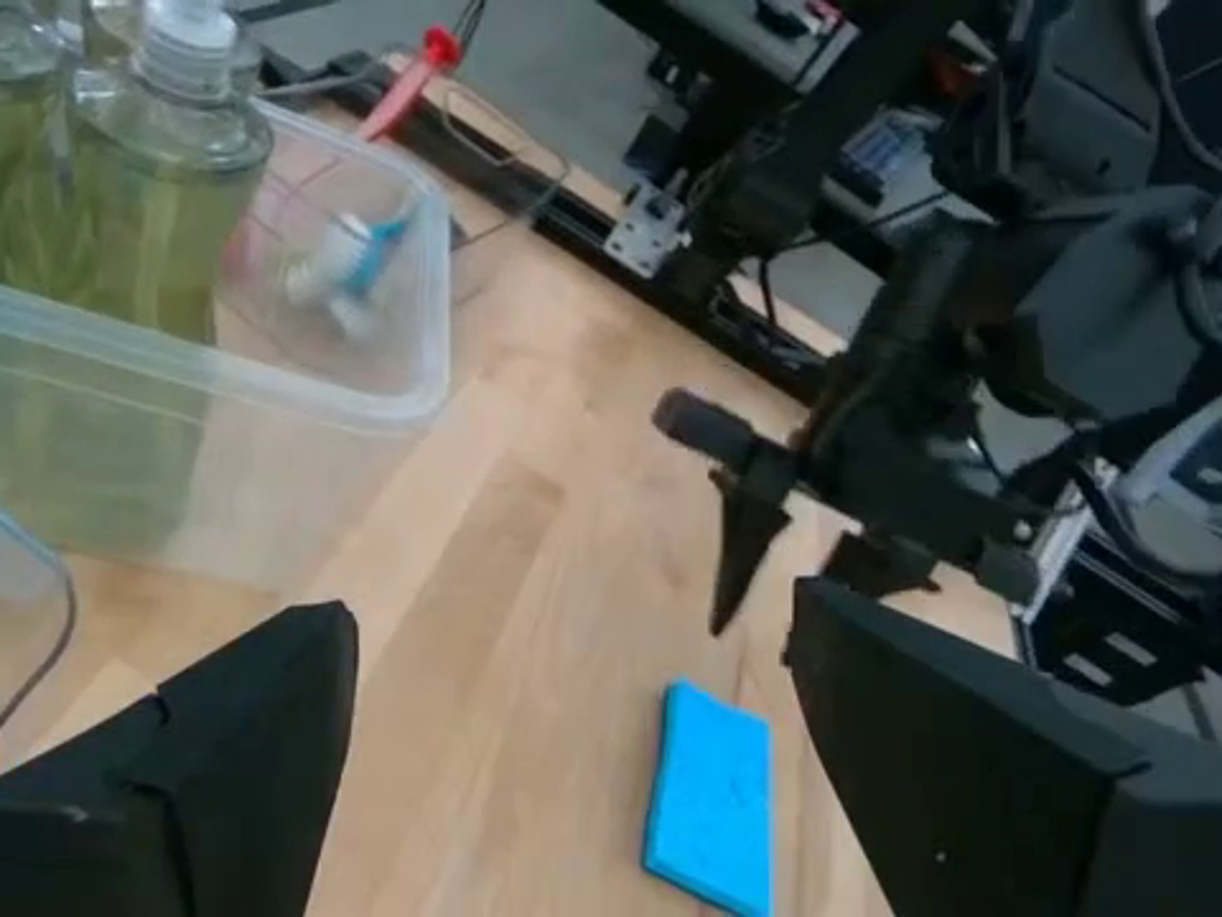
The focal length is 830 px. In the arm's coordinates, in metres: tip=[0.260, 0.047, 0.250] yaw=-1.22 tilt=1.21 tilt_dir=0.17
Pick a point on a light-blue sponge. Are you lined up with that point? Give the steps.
Light-blue sponge: at (706, 852)
Where the gripper would land if it went straight down: below the picture
Gap right in the picture ≈ 0.211 m
Gap up in the picture ≈ 0.089 m
Picture right, in the arm's axes = (cos(yaw), sin(yaw)) = (cos(-1.22), sin(-1.22)) = (0.344, -0.939)
Picture up, in the arm's axes = (-sin(yaw), cos(yaw)) = (0.939, 0.344)
Move = gap right × picture right + gap up × picture up = 0.211 × (0.344, -0.939) + 0.089 × (0.939, 0.344) = (0.156, -0.168) m
New position = tip + move = (0.260, 0.047) + (0.156, -0.168) = (0.416, -0.121) m
Distance to move = √(0.156² + (-0.168)²) = 0.229 m
Lined up (within 0.02 m)? 0.229 ≥ 0.02, so no
